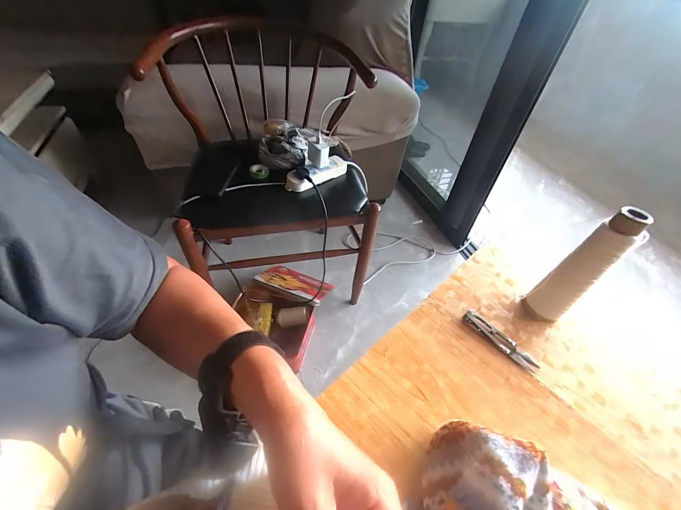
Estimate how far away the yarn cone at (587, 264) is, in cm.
37.4
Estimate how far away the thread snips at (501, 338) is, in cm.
39.4
